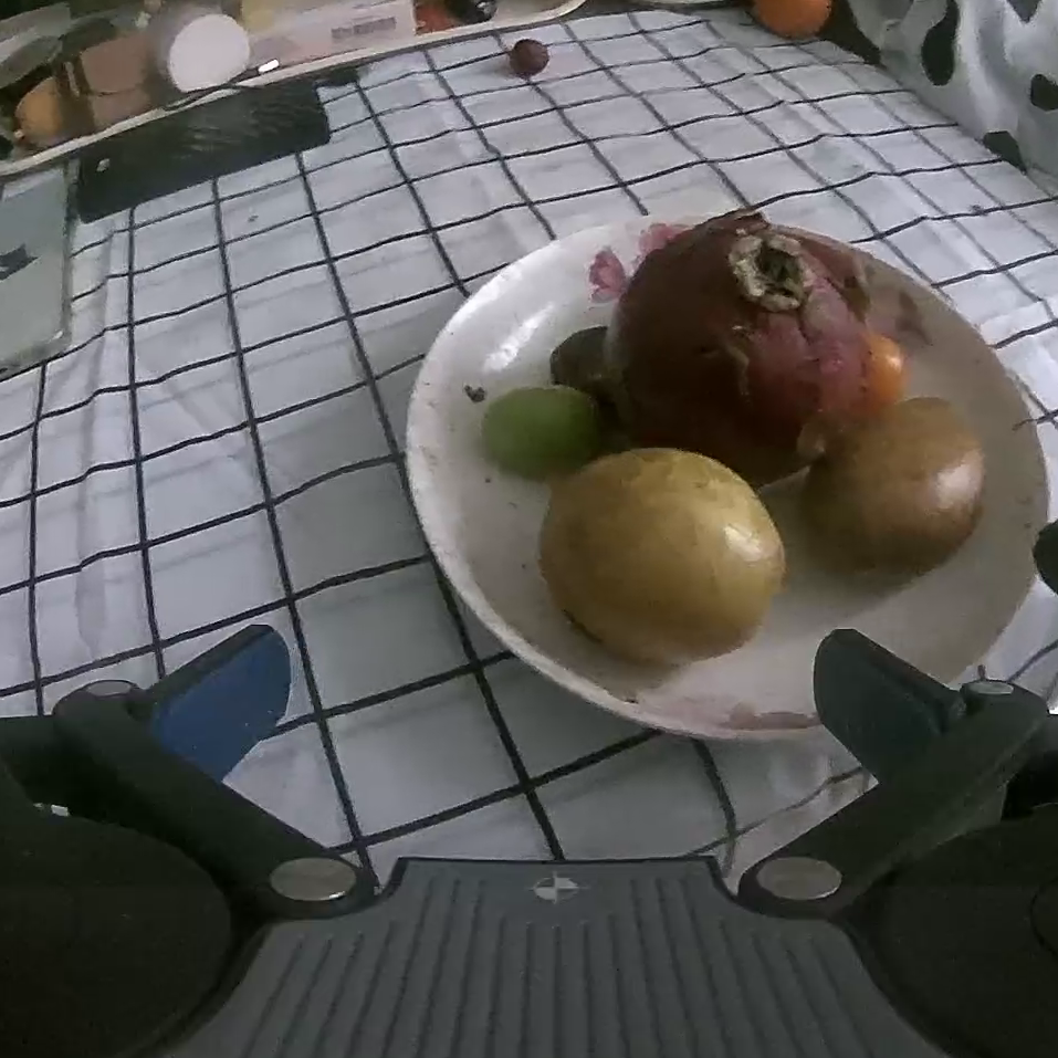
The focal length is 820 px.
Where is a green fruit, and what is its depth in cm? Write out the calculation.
Location: (538, 430)
Opposite edges: (482, 443), (602, 422)
Size in the image = sqrt((602 - 482)**2 + (443 - 422)**2) = 122 px
Real size ~ 3.7 cm
Depth = focal length * real size / size in the image = 820 * 3.7 / 122 = 24.9 cm
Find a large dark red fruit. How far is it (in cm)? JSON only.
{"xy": [737, 342], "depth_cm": 20.2}
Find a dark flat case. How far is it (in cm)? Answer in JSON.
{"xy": [201, 148], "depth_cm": 39.4}
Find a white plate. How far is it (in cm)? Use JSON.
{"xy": [450, 419], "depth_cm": 25.2}
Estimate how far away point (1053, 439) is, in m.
0.268
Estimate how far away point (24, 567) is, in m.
0.241
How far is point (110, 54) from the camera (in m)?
0.381
